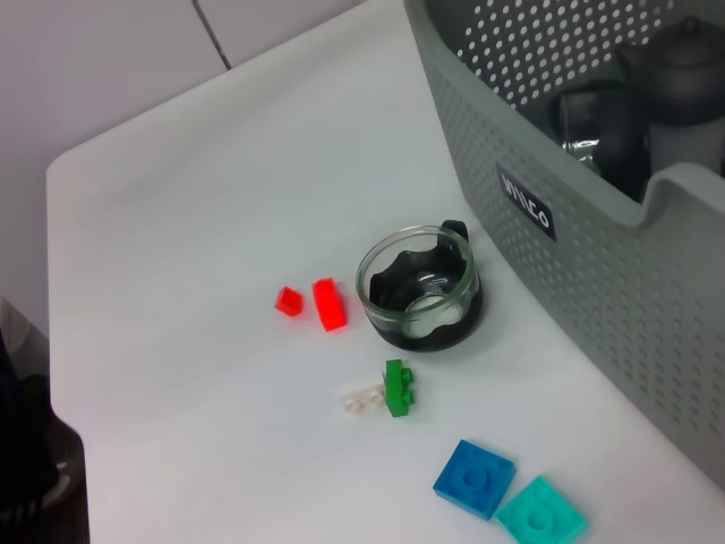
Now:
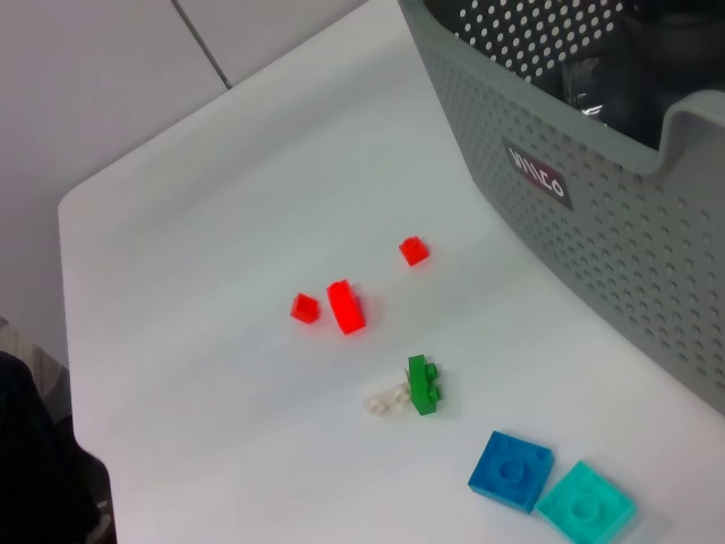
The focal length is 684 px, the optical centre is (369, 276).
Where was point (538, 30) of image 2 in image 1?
[539, 53]
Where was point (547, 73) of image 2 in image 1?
[543, 95]
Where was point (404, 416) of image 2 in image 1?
[378, 416]
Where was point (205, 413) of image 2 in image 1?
[183, 394]
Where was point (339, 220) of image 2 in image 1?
[329, 217]
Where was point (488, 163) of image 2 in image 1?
[480, 182]
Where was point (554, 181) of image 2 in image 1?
[541, 212]
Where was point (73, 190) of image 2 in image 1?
[62, 156]
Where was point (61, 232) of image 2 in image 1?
[49, 198]
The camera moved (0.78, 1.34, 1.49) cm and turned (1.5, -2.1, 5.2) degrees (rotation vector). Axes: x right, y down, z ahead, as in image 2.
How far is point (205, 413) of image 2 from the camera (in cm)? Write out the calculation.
Same point in image 1: (183, 394)
Lens distortion: small
Without the rotation = (183, 394) rotated by (-1.5, 2.1, -5.2) degrees = (221, 427)
Shift in x = 221 - 205 = 16 px
Pixels from centre = 221 - 369 = -148 px
Depth = (focal length · move right - pixels from centre · move ahead) / shift = (684 · 0.78 - (-148) · 1.49) / 16 = (533.52 - (-220.52)) / 16 = 754.04 / 16 = 47.1 cm
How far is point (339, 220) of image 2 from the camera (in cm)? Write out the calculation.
Same point in image 1: (329, 217)
Lens distortion: small
Without the rotation = (329, 217) rotated by (-1.5, 2.1, -5.2) degrees = (350, 238)
Shift in y = 238 - 220 = 18 px
Pixels from centre = 238 - 276 = -38 px
Depth = (focal length · move down - pixels from centre · move ahead) / shift = (684 · 1.34 - (-38) · 1.49) / 18 = (916.56 - (-56.62)) / 18 = 973.18 / 18 = 54.1 cm
